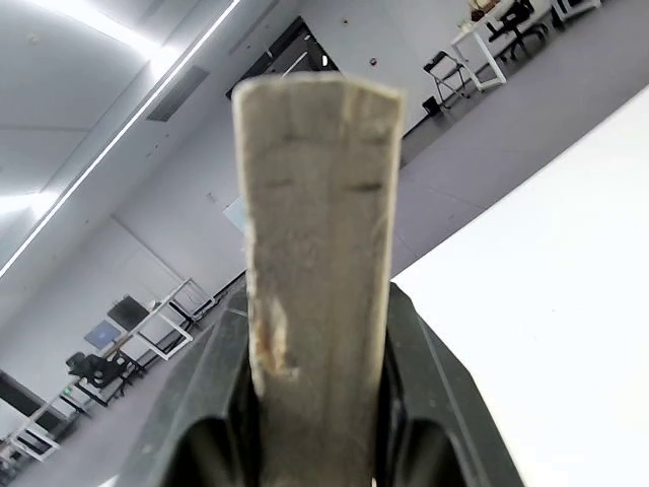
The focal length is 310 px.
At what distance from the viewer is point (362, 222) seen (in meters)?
0.058

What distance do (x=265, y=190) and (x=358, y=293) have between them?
26 millimetres

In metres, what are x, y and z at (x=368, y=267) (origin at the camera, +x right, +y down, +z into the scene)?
(0.009, 0.001, 0.058)

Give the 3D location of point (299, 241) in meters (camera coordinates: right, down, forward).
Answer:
(-0.004, -0.004, 0.057)

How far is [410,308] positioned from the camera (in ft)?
0.233

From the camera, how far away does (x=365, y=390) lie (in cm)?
5.9

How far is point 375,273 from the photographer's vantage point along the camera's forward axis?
58 mm

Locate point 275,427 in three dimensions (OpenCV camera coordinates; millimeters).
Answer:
(-9, 32, 60)

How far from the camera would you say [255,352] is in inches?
2.28

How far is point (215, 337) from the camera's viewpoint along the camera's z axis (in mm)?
64

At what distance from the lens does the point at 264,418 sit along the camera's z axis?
0.059 metres

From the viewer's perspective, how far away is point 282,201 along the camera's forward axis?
0.187 ft

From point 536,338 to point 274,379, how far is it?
0.231 m

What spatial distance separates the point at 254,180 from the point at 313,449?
54 millimetres

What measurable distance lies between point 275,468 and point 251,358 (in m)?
0.024

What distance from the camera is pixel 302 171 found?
2.23 inches

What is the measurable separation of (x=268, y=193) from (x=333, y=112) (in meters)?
0.019
